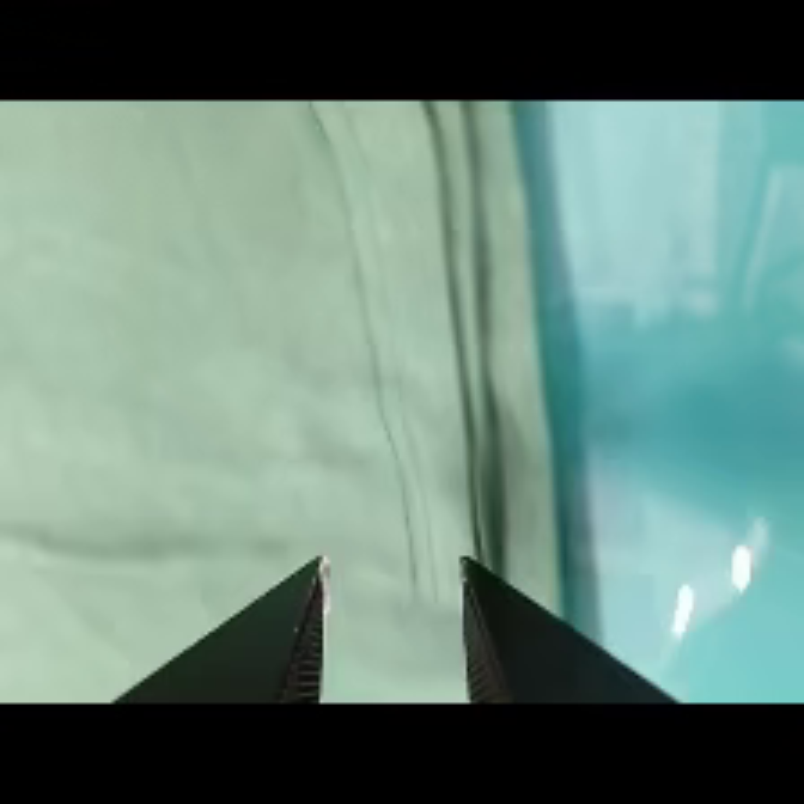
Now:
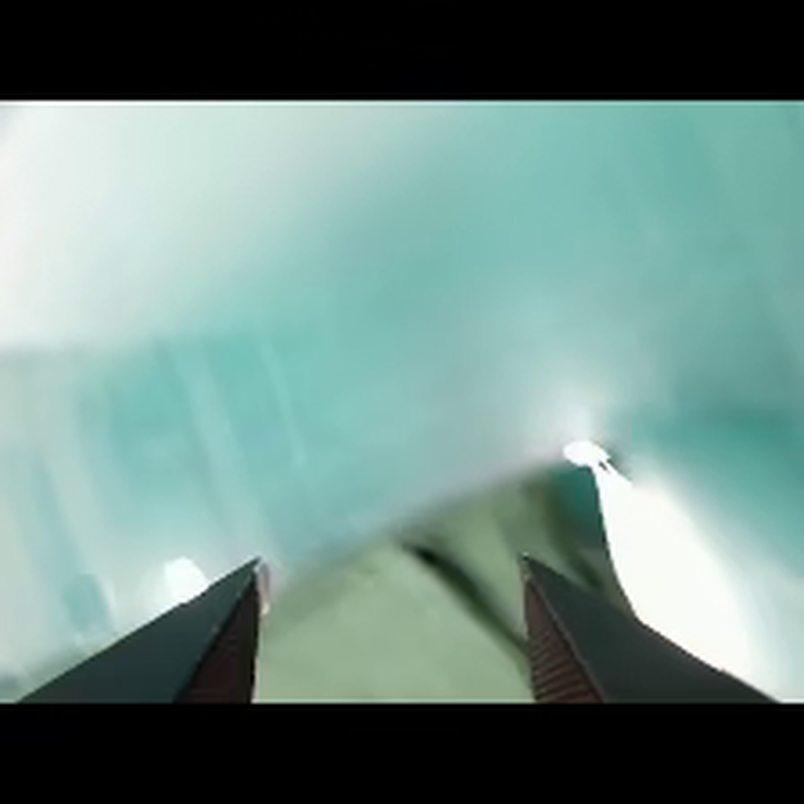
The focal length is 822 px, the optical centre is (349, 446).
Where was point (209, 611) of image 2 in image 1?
on the gripper
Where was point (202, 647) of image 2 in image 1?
on the gripper
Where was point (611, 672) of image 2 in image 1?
on the gripper
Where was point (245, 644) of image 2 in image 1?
on the gripper
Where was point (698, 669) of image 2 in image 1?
on the gripper
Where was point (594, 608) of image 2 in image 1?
on the gripper
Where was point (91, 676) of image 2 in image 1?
on the gripper
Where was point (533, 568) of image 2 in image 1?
on the gripper
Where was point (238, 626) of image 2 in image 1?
on the gripper
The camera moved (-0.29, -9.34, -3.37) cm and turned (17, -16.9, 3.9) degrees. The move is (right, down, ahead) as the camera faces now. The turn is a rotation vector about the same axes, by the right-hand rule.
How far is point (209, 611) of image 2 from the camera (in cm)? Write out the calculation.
In image 1: it moves with the camera, so can't triangulate
Depth ≈ 16.4 cm
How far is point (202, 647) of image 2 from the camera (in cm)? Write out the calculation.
In image 1: it moves with the camera, so can't triangulate
Depth ≈ 15.2 cm
